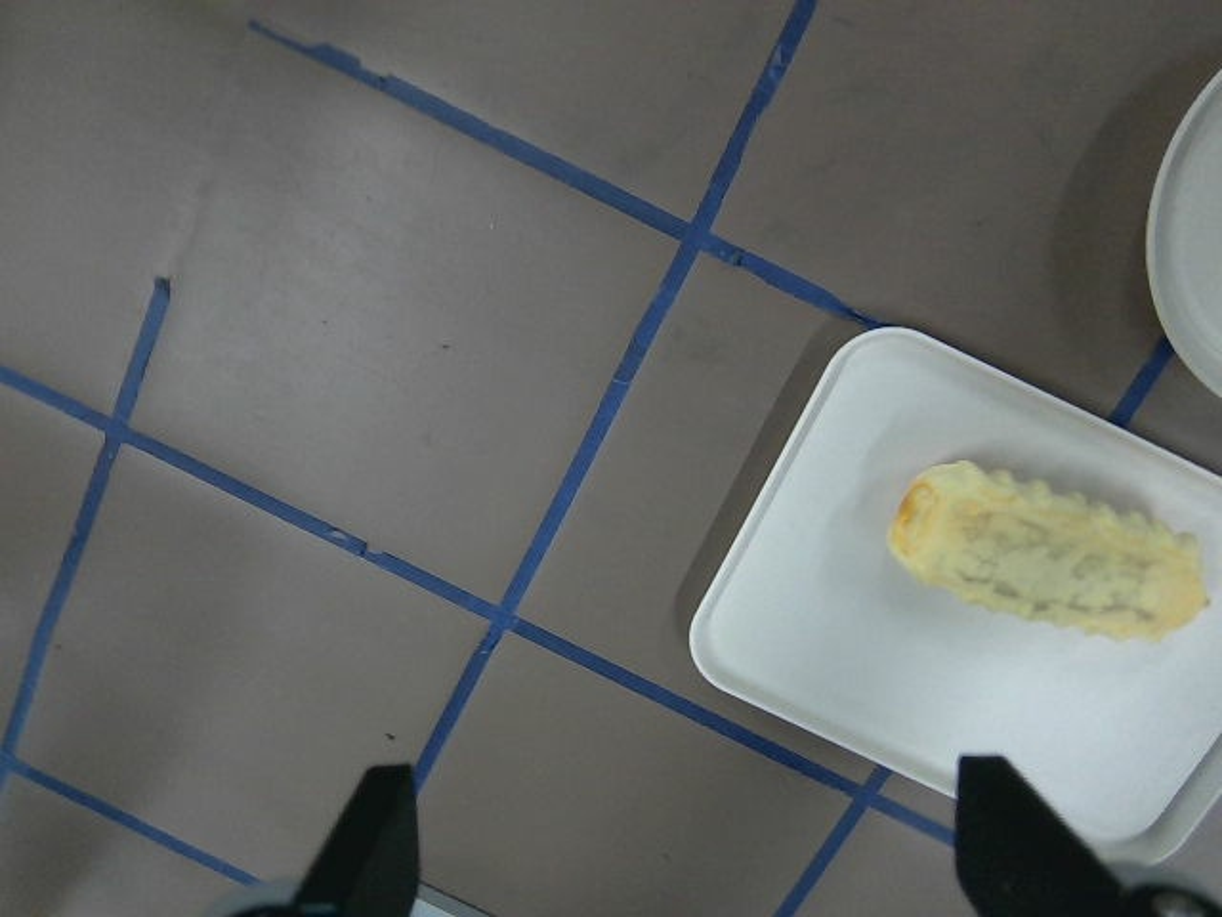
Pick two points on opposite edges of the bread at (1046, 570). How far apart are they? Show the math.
Real size: about 6.5 cm
Edges: (1031, 618), (1072, 493)
Apparent size = sqrt((1072 - 1031)^2 + (618 - 493)^2) = 132 px
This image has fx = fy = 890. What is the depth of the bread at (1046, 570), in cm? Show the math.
Depth = focal length * real size / apparent size = 890 * 6.5 / 132 = 43.8 cm
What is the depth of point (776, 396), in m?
0.465
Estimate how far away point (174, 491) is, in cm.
51.1
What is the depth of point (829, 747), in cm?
51.0
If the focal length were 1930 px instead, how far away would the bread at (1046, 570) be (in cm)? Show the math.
Depth = focal length * real size / apparent size = 1930 * 6.5 / 132 = 95.0 cm
